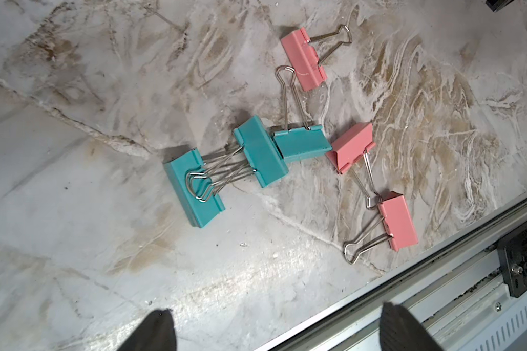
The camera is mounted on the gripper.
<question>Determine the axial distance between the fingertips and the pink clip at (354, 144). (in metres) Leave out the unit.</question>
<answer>0.223</answer>
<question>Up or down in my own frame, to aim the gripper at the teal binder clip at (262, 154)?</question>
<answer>down</answer>
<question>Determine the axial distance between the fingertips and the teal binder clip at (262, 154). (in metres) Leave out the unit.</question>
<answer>0.176</answer>
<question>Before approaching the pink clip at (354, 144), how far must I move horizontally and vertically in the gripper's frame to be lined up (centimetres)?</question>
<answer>right by 7.2 and down by 7.1</answer>
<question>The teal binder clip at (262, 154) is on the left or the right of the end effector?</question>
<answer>left</answer>
